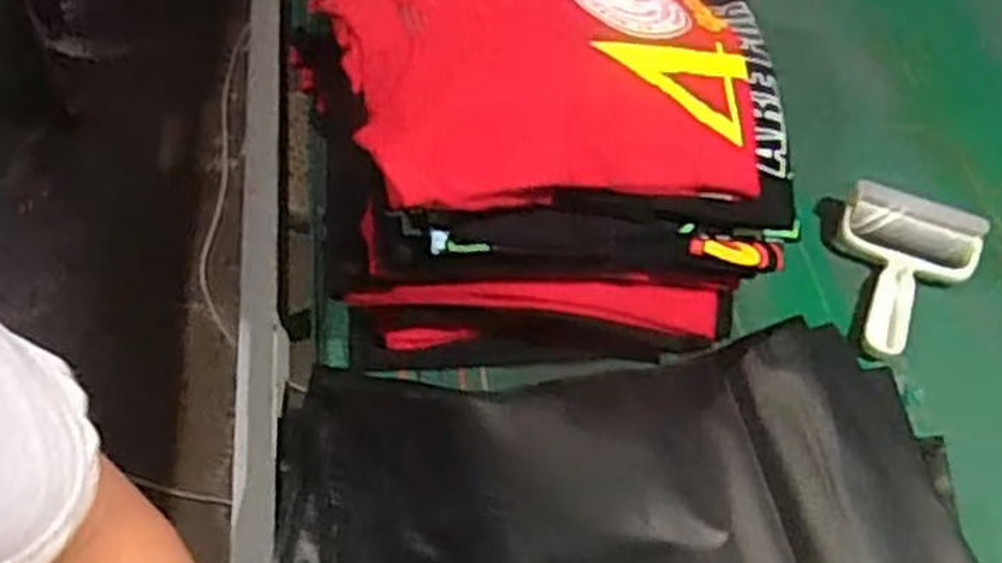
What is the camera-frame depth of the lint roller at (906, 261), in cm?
79.7
